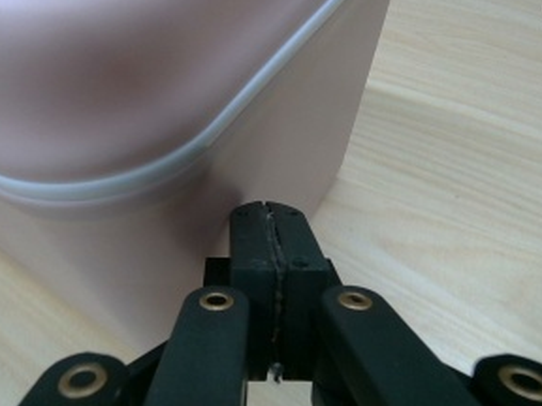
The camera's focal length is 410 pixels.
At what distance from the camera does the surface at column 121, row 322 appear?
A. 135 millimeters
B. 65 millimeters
A
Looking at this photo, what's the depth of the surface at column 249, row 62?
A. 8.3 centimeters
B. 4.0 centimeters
A
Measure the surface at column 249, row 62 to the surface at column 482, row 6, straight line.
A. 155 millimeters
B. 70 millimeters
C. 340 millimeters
C
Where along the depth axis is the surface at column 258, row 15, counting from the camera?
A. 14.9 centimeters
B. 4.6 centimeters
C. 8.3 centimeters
C
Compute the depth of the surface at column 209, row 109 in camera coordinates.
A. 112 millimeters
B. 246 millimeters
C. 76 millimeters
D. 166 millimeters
C
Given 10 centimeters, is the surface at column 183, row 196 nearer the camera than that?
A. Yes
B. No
A
